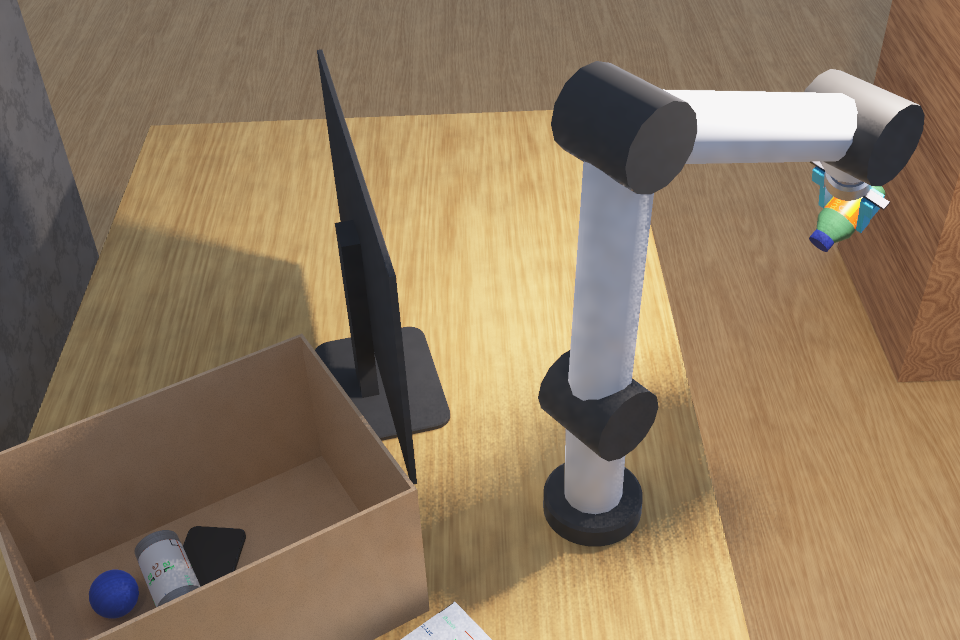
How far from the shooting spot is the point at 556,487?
1420 mm

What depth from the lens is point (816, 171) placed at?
1.381m

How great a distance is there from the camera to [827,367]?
255.4cm

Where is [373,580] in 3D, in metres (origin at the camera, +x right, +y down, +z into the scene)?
(-0.118, 0.290, 1.233)

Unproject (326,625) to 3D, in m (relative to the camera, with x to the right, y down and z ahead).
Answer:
(-0.171, 0.340, 1.234)

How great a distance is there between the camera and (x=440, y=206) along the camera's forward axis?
1966mm

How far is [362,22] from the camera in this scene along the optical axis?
156.88 inches

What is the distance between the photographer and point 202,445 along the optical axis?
54.81 inches

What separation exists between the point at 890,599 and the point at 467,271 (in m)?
1.023

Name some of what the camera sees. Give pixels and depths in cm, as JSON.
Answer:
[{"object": "monitor", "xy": [375, 311], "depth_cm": 140.7}]

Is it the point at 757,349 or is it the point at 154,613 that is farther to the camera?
the point at 757,349

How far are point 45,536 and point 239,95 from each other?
2.488 meters

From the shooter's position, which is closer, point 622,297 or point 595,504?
point 622,297

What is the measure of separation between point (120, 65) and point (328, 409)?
2799 millimetres

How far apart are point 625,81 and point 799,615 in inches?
52.96

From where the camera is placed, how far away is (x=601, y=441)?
125.5 centimetres

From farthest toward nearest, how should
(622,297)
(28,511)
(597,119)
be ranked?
1. (28,511)
2. (622,297)
3. (597,119)

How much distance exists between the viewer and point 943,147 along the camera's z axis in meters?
2.210
